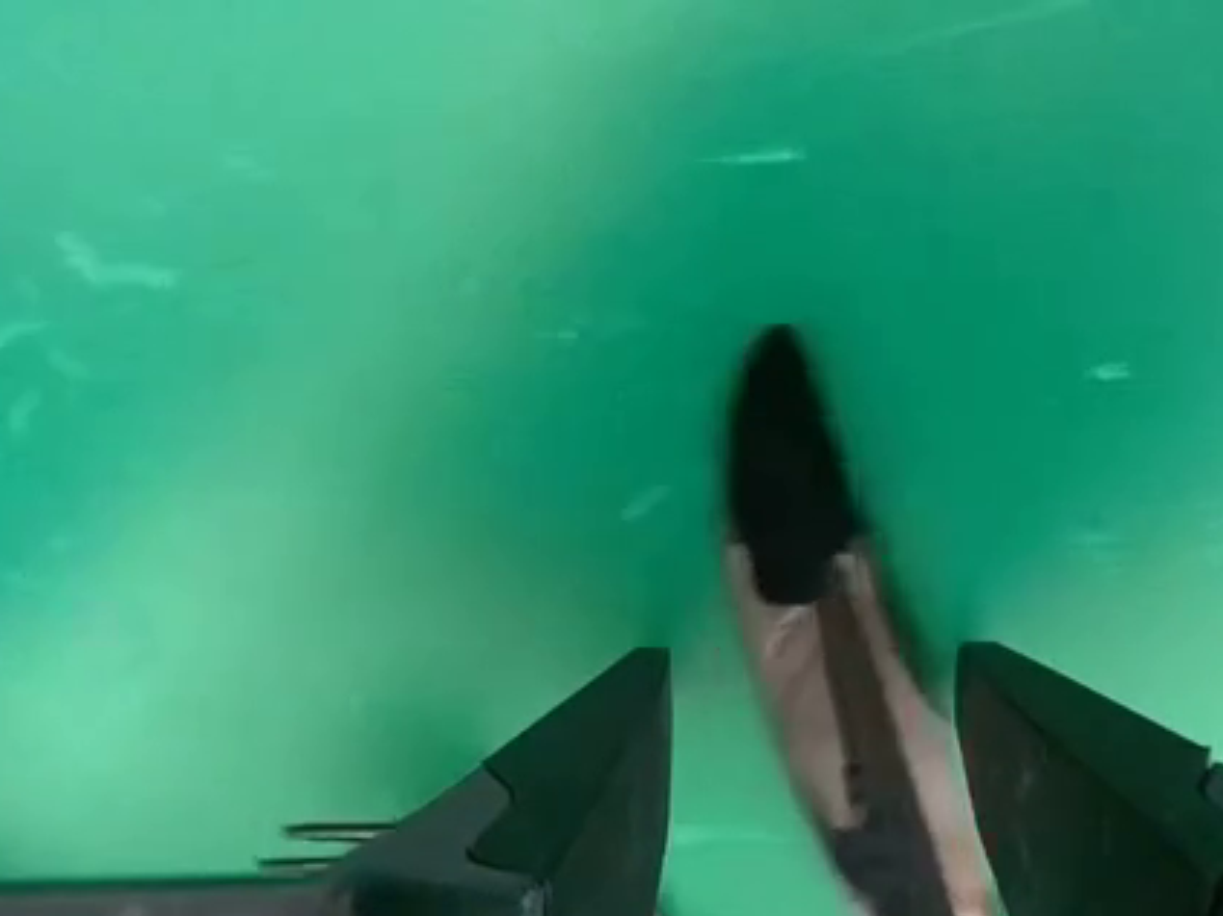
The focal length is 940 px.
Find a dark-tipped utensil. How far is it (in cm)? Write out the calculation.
Position in the image: (787, 475)
Opposite edges: (776, 722), (910, 676)
Size in the image = sqrt((910 - 776)**2 + (722 - 676)**2) = 142 px
Actual size ~ 1.7 cm
Depth = focal length * actual size / size in the image = 940 * 1.7 / 142 = 11.3 cm
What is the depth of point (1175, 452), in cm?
10.5
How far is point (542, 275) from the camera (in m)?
0.10
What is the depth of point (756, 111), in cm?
9.1
